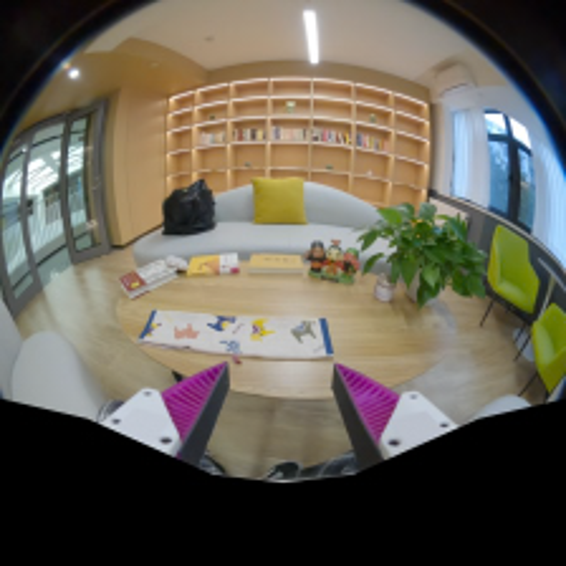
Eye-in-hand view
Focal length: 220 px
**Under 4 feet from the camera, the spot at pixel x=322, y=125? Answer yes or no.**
No.

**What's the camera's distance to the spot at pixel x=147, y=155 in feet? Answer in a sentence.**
The spot at pixel x=147, y=155 is at a depth of 7.2 feet.

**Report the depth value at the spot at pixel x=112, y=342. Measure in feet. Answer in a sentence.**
The camera is separated from the spot at pixel x=112, y=342 by 3.3 feet.

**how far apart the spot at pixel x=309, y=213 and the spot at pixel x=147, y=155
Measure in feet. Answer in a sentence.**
Measured point to point, the spot at pixel x=309, y=213 and the spot at pixel x=147, y=155 are 8.0 feet apart.

